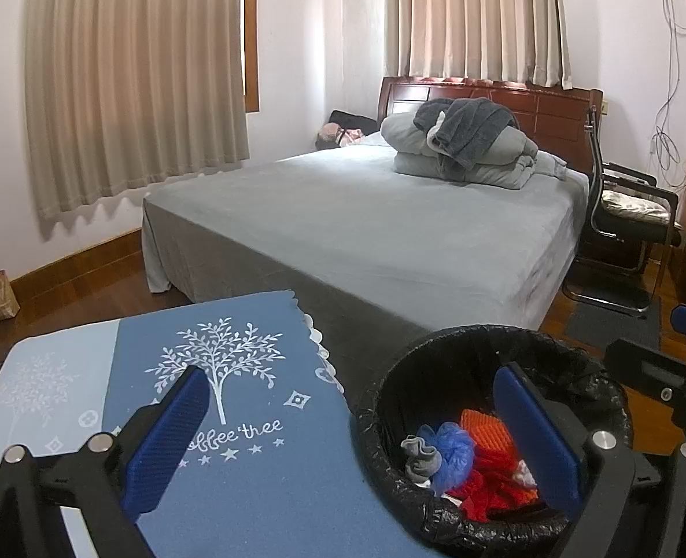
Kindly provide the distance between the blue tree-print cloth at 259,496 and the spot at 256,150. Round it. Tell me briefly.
Going straight from the blue tree-print cloth at 259,496 to the spot at 256,150 covers 9 ft.

